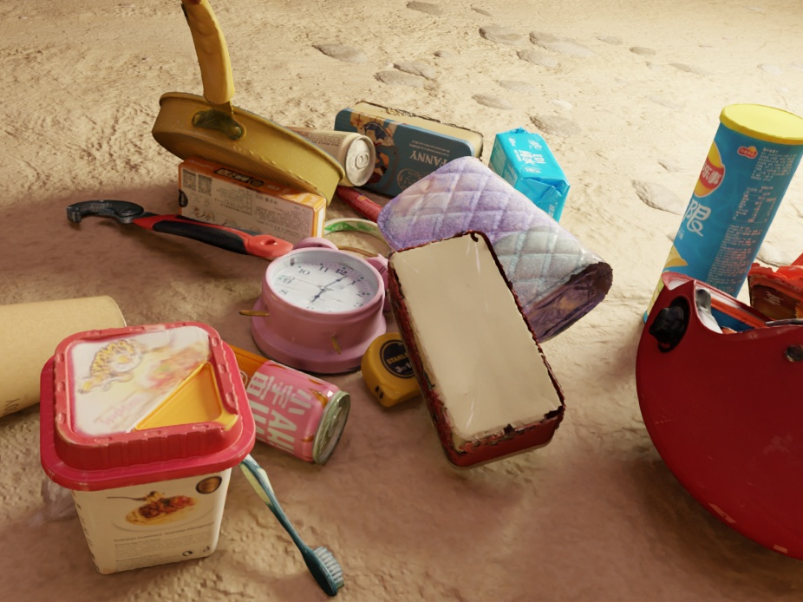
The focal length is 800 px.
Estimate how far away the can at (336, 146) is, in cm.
89.3
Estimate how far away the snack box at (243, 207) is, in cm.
77.8
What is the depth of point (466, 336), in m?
0.553
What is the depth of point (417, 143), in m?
0.876
